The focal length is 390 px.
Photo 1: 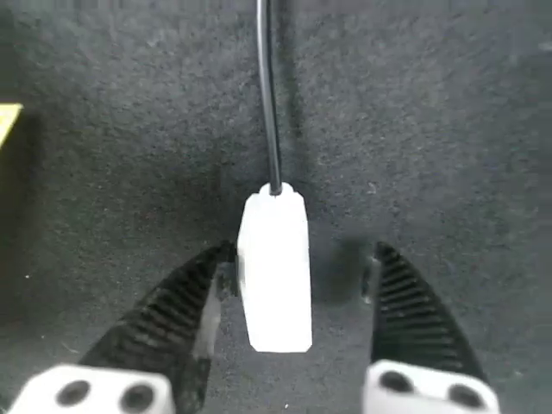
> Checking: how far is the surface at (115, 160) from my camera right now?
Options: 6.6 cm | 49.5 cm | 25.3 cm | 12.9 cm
12.9 cm
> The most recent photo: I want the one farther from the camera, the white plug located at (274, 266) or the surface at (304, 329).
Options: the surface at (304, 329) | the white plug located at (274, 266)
the surface at (304, 329)
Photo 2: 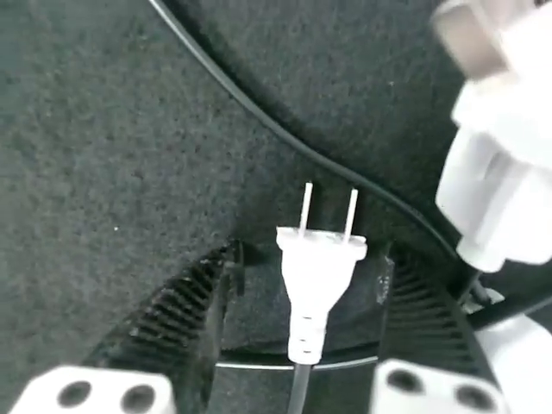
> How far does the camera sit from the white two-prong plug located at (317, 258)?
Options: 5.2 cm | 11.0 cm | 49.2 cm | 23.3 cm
11.0 cm
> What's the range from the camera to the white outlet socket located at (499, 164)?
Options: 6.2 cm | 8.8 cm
8.8 cm
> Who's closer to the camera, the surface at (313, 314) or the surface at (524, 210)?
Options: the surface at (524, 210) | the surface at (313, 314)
the surface at (524, 210)
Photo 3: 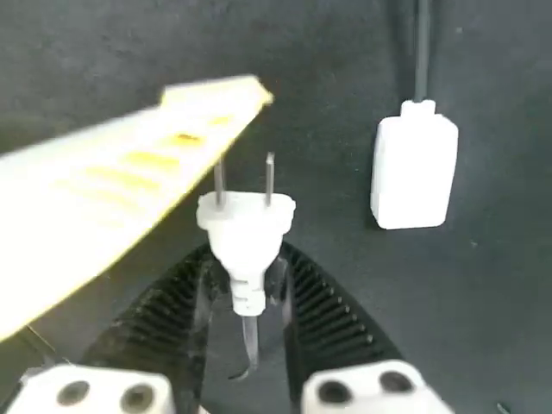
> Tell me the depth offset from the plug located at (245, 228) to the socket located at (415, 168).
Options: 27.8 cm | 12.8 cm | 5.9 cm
5.9 cm
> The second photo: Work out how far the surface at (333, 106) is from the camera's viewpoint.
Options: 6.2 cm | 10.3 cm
10.3 cm
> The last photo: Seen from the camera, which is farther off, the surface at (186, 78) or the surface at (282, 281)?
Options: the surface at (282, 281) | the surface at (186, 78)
the surface at (186, 78)
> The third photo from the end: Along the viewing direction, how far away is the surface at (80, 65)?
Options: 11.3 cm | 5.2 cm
11.3 cm
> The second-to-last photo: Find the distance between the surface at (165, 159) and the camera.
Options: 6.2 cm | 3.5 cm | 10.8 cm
10.8 cm
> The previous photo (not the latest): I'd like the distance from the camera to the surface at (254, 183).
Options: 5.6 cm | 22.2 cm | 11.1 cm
11.1 cm
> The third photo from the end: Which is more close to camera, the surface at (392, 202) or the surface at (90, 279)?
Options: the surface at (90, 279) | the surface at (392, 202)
the surface at (392, 202)
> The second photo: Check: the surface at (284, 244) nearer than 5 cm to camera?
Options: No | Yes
No
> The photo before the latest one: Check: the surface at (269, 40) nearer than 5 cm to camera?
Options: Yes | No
No
